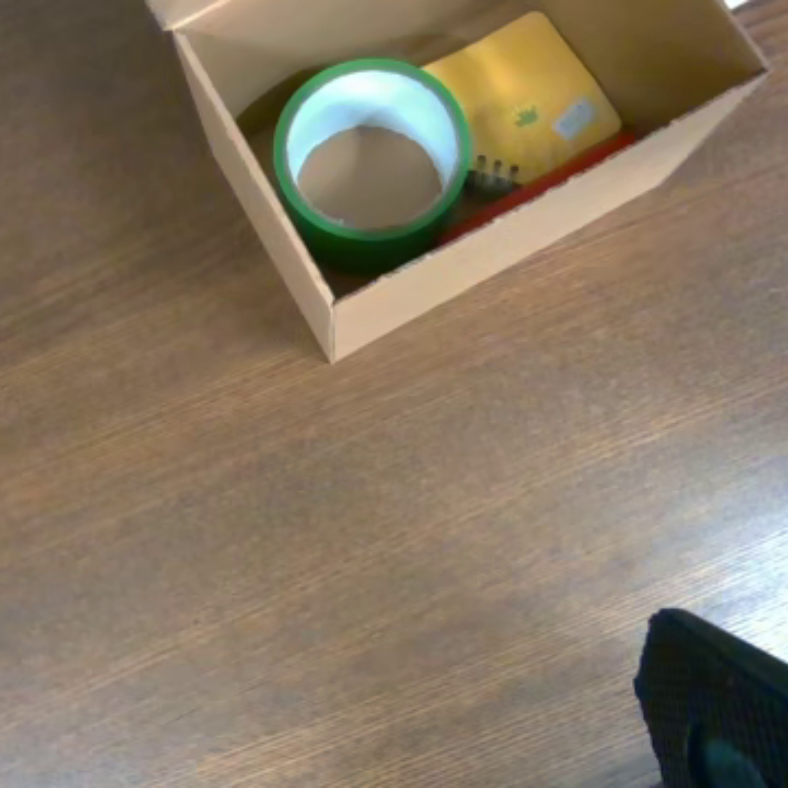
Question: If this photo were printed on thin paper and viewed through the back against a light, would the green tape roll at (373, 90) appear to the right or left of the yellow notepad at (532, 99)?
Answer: right

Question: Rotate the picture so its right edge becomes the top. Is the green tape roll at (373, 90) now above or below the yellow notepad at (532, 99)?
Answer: below

